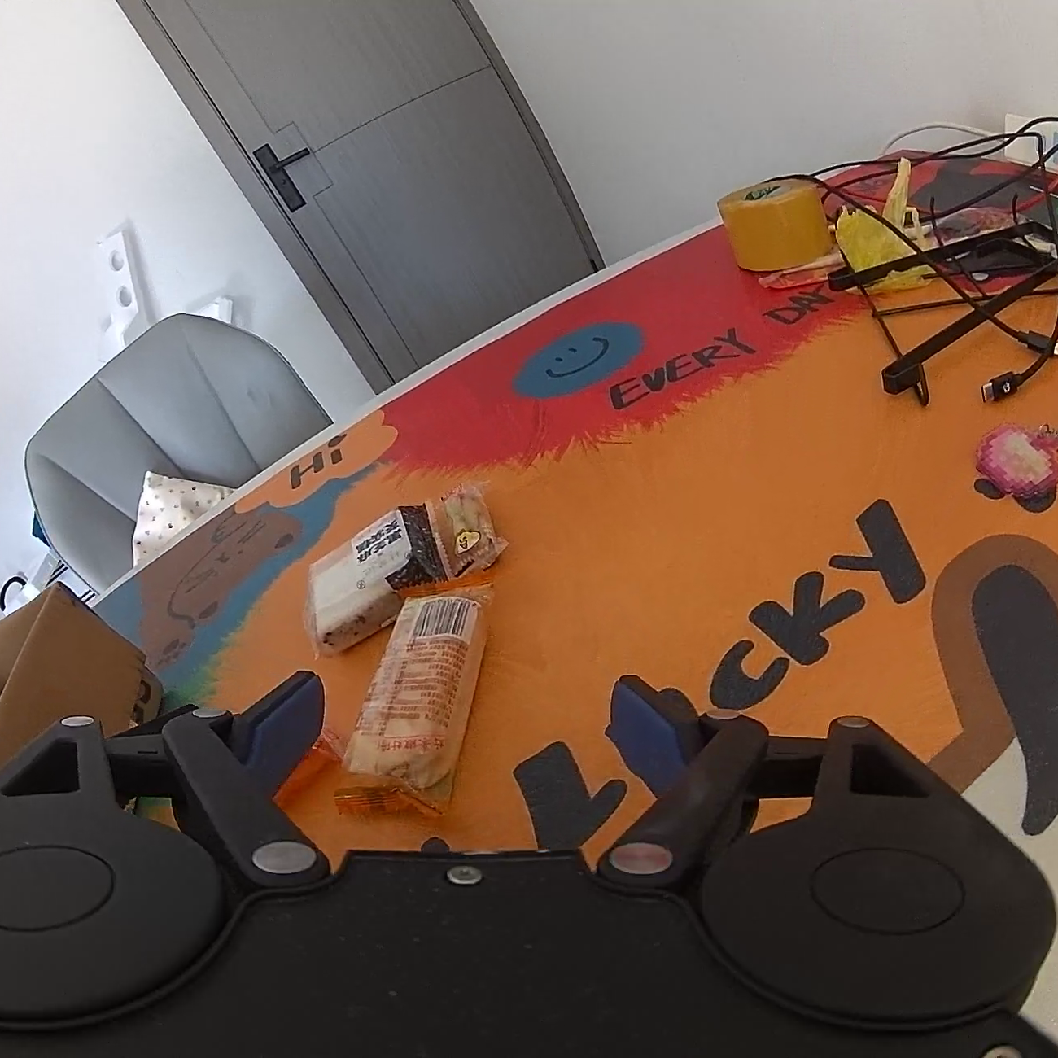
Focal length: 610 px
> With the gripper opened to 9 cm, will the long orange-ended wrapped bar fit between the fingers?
yes
